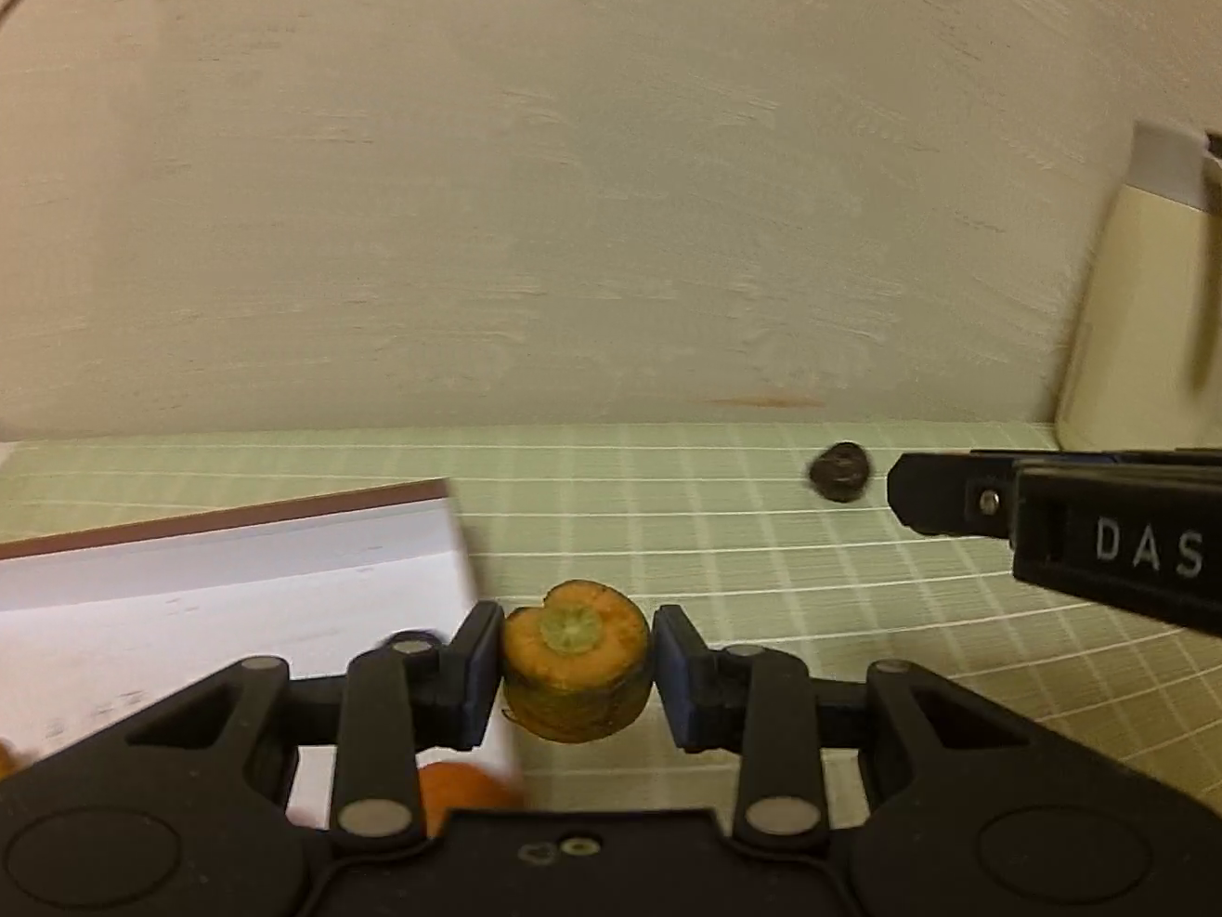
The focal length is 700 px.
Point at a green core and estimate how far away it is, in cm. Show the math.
Location: (572, 626)
Edges: (539, 630), (601, 630)
Size in the image = 601 - 539 = 62 px
Physical size ≈ 1.3 cm
Depth = focal length × physical size / size in the image = 700 × 1.3 / 62 = 14.7 cm
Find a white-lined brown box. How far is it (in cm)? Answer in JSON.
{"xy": [180, 569], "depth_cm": 32.1}
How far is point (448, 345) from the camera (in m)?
0.481
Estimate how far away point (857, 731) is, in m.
0.091
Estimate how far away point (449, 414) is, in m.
0.507
